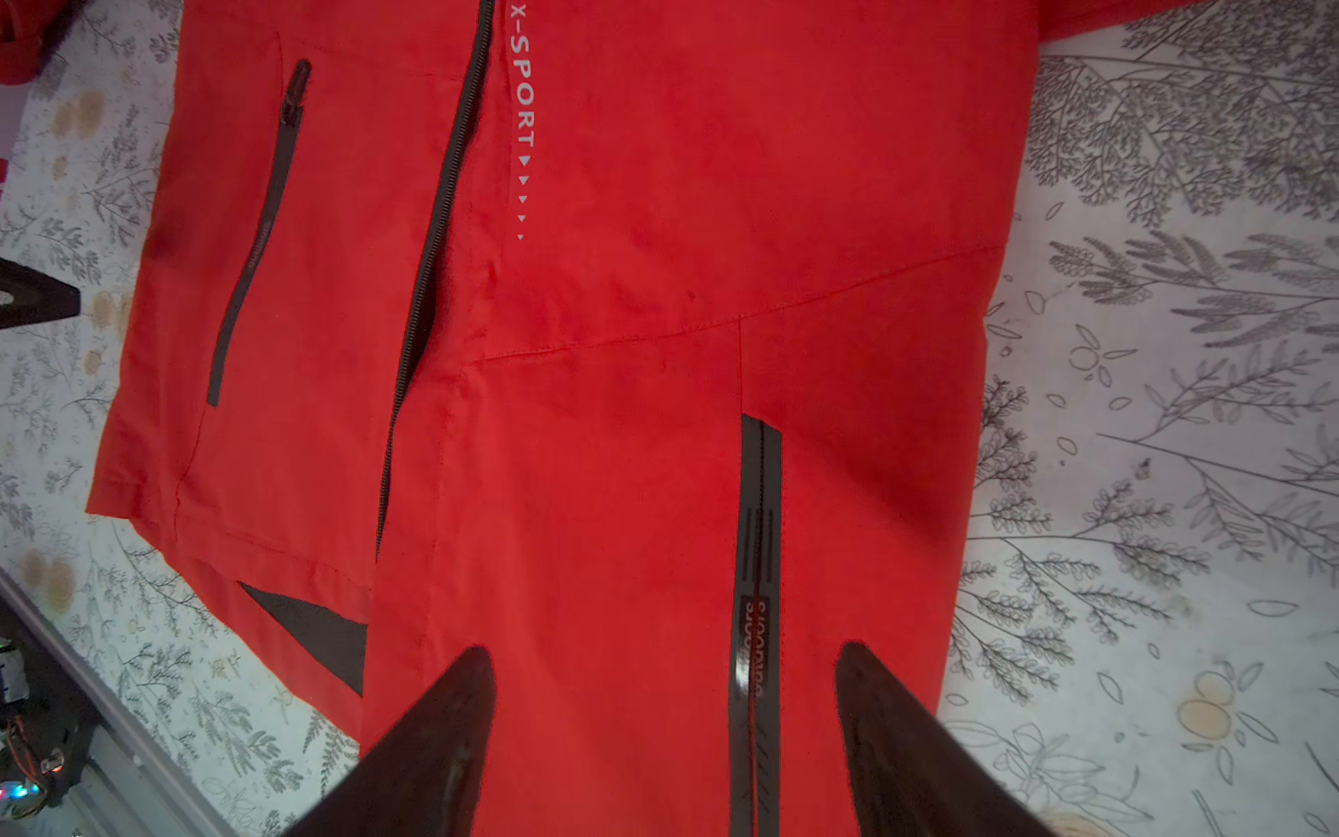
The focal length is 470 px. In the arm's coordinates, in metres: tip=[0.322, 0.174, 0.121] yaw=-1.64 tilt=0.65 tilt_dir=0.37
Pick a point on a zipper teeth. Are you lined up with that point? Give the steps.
Zipper teeth: pixel (471, 91)
Where the gripper would land if it went straight down: (729, 589)
Offset right in the image ≈ -0.112 m
Offset up in the image ≈ 0.194 m
Image right, in the arm's axes = (cos(yaw), sin(yaw)) = (cos(-1.64), sin(-1.64)) = (-0.069, -0.998)
Image up, in the arm's axes = (-sin(yaw), cos(yaw)) = (0.998, -0.069)
Move = offset right × image right + offset up × image up = -0.112 × (-0.069, -0.998) + 0.194 × (0.998, -0.069) = (0.201, 0.098) m
New position = tip + move = (0.322, 0.174) + (0.201, 0.098) = (0.523, 0.272) m
Distance to move = √(0.201² + 0.098²) = 0.224 m
Lined up (within 0.02 m)? 0.224 ≥ 0.02, so no
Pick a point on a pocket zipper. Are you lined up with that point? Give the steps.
Pocket zipper: pixel (290, 111)
Where the gripper would land if it went straight down: (729, 589)
Offset right in the image ≈ -0.251 m
Offset up in the image ≈ 0.226 m
Image right, in the arm's axes = (cos(yaw), sin(yaw)) = (cos(-1.64), sin(-1.64)) = (-0.069, -0.998)
Image up, in the arm's axes = (-sin(yaw), cos(yaw)) = (0.998, -0.069)
Move = offset right × image right + offset up × image up = -0.251 × (-0.069, -0.998) + 0.226 × (0.998, -0.069) = (0.243, 0.235) m
New position = tip + move = (0.322, 0.174) + (0.243, 0.235) = (0.565, 0.409) m
Distance to move = √(0.243² + 0.235²) = 0.338 m
Lined up (within 0.02 m)? 0.338 ≥ 0.02, so no
